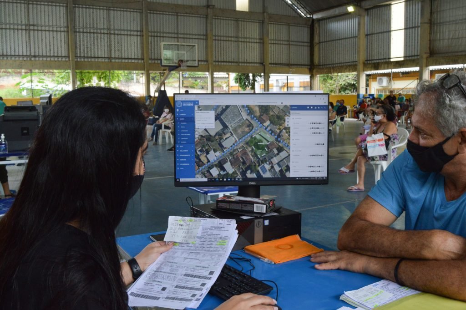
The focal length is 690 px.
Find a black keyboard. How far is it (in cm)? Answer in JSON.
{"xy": [237, 284], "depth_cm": 183.7}
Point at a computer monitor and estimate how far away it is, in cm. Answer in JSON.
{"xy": [251, 140], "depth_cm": 224.1}
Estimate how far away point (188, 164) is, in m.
2.256
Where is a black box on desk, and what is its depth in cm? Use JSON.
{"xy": [255, 224], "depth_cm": 215.5}
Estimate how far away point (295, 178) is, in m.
2.269
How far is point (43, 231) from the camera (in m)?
1.421
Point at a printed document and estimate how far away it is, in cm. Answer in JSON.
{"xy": [186, 267], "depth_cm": 191.7}
